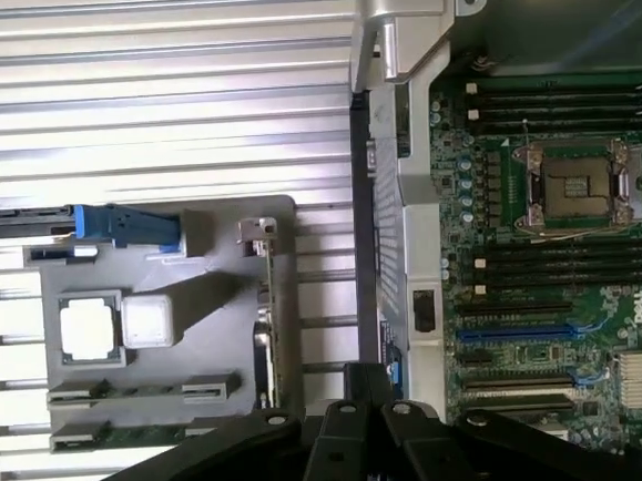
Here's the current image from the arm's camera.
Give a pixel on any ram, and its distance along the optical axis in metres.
(132, 431), 0.366 meters
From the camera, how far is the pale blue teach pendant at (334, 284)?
No pale blue teach pendant visible
